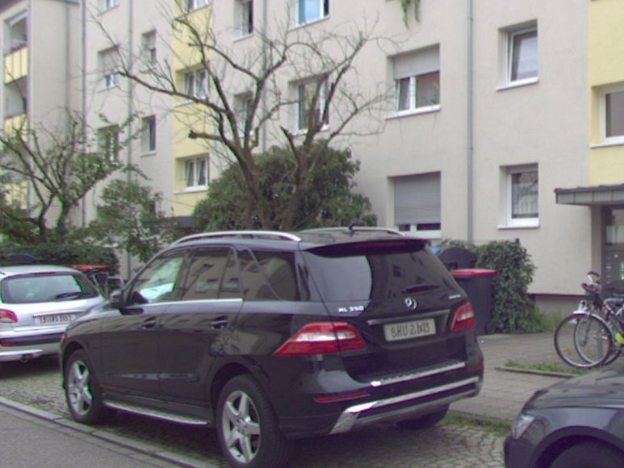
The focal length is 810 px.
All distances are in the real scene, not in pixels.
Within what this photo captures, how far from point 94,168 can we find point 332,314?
77.3ft

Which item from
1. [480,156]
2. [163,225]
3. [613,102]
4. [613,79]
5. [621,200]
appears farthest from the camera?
[163,225]

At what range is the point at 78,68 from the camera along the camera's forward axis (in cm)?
3775

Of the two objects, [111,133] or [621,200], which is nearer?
[621,200]

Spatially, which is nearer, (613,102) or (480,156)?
(613,102)

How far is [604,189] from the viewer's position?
12910 millimetres

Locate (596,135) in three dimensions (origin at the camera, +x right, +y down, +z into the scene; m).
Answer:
(5.23, -1.78, 14.31)

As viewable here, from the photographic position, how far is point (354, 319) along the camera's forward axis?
5.83 metres

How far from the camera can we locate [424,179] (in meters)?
18.1

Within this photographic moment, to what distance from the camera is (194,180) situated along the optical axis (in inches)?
1043

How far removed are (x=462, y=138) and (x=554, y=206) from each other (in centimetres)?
282

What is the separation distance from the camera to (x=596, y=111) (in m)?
14.3

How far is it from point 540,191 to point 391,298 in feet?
32.5

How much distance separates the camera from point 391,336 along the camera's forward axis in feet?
19.2

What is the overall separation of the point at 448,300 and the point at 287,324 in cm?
127

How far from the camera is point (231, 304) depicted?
6381mm

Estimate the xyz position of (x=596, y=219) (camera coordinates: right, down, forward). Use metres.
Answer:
(5.25, -0.26, 14.29)

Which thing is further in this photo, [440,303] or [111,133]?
[111,133]

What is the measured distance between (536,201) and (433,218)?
3103mm

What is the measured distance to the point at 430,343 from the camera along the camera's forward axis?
603 centimetres

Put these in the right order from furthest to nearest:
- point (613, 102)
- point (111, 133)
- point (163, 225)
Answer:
point (111, 133)
point (163, 225)
point (613, 102)

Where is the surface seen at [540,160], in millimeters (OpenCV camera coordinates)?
(4369, -1400, 15073)

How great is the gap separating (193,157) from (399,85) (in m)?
10.7
